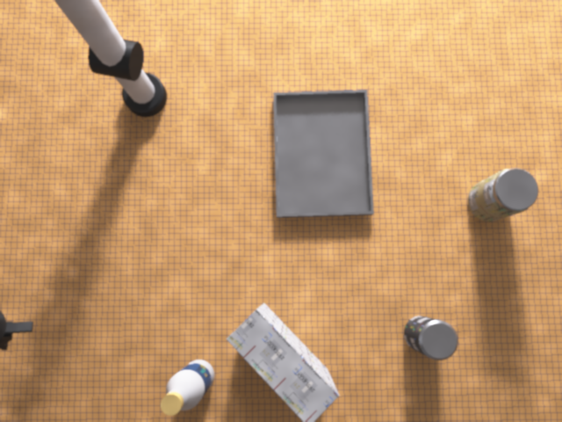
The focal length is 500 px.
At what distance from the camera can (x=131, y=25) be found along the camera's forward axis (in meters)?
1.067

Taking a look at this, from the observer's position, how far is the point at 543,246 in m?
0.988

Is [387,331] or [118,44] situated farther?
[387,331]

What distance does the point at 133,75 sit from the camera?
0.852 meters

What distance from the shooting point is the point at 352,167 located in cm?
101.3

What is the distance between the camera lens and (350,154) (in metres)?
1.017

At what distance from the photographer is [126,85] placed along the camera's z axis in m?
0.915

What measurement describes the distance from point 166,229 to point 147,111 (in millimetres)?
238

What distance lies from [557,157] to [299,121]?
52.2cm

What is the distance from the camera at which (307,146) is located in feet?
3.347

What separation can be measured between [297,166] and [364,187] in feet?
0.465

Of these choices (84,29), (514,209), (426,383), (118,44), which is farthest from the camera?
(426,383)

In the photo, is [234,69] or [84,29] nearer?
[84,29]

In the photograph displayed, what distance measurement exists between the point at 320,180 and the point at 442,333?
14.40 inches

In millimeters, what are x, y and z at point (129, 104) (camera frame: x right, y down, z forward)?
(-302, -213, 1005)

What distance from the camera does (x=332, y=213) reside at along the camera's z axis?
3.216ft

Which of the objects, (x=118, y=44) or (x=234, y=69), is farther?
(x=234, y=69)

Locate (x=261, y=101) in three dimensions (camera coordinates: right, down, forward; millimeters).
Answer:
(-41, -225, 1038)

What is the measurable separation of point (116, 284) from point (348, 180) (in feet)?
1.646

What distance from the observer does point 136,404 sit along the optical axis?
0.956 meters

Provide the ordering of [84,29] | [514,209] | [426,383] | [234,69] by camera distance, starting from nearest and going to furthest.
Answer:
[84,29] → [514,209] → [426,383] → [234,69]

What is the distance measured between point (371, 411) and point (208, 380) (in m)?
0.312

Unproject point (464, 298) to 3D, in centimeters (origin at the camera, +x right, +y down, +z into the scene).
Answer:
(35.4, 16.9, 97.6)
